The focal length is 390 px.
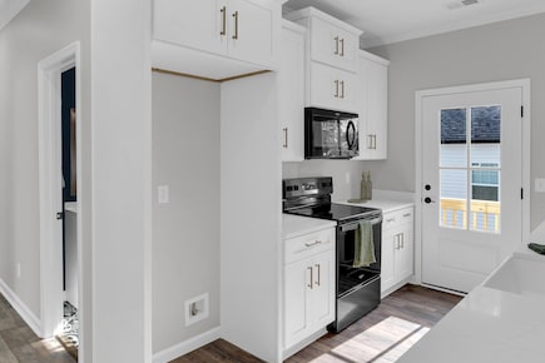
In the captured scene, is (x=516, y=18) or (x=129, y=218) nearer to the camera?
(x=129, y=218)

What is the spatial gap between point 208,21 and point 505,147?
294 cm

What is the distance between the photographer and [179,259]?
271 centimetres

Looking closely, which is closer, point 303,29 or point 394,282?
point 303,29

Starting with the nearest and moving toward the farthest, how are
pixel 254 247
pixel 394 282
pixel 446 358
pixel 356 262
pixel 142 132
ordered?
pixel 446 358 → pixel 142 132 → pixel 254 247 → pixel 356 262 → pixel 394 282

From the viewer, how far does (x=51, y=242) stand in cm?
295

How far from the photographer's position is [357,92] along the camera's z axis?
3753mm

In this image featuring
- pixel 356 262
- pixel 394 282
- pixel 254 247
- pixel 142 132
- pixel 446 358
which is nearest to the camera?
pixel 446 358

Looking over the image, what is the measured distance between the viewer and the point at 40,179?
288 cm

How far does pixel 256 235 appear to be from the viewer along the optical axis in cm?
269

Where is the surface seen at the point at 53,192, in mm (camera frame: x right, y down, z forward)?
(-1621, 73, 2891)

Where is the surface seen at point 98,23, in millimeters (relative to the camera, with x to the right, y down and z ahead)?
(-977, -891, 2136)

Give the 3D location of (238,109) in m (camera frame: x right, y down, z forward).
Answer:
(-0.24, -0.51, 2.72)

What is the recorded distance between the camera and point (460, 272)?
12.7 ft

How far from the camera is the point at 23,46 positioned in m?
3.15

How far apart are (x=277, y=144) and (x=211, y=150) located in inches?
22.7

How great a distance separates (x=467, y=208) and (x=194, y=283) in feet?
8.73

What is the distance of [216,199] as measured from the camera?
290 cm

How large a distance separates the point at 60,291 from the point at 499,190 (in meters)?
3.82

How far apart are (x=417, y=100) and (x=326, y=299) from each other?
230 cm

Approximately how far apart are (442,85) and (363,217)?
1668mm

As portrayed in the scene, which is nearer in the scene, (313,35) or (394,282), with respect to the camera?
(313,35)

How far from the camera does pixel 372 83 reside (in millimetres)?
4014
